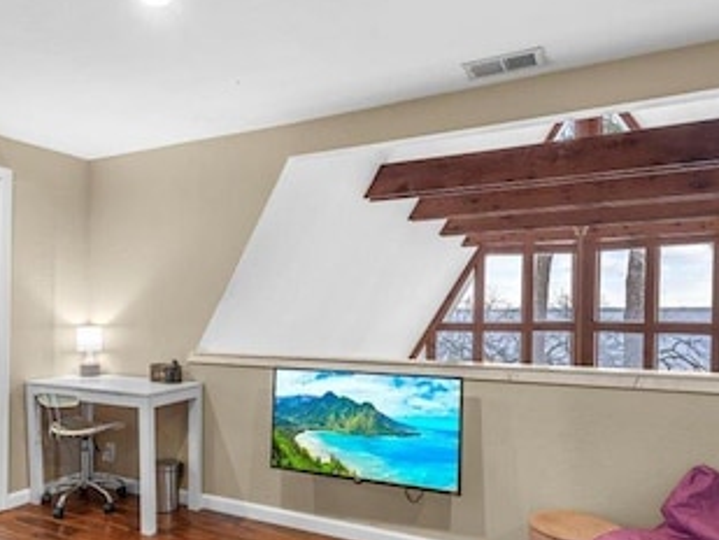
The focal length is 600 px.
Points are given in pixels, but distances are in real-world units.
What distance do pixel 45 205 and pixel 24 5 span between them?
2.13 metres

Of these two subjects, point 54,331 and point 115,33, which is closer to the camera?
point 115,33

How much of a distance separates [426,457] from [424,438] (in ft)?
0.32

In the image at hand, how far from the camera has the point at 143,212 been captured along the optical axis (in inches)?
168

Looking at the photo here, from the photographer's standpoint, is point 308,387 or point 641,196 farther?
point 641,196

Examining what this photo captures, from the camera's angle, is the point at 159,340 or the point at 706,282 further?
the point at 706,282

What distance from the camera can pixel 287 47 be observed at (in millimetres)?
2791

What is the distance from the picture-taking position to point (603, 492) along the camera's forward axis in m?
3.15

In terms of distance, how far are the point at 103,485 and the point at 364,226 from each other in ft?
9.26

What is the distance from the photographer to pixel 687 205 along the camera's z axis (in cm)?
564

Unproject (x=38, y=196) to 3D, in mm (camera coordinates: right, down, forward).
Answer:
(-2299, -527, 3989)

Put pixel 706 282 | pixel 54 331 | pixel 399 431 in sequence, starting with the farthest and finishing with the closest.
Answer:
pixel 706 282
pixel 54 331
pixel 399 431

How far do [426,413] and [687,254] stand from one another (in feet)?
19.6

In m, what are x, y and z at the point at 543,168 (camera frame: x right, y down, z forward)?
(1.03, -0.58, 3.94)

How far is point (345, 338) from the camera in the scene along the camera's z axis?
231 inches

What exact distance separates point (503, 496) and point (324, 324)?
2.43 metres

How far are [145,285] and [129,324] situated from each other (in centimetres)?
34

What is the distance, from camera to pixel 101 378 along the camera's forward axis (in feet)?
13.8

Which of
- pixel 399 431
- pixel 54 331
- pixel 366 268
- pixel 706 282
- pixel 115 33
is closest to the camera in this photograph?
pixel 115 33

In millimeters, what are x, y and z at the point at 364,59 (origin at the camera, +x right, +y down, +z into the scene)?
(-14, -980, 2981)

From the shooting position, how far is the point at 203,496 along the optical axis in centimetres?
393

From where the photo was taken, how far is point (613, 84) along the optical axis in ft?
10.5

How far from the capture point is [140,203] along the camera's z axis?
14.0ft
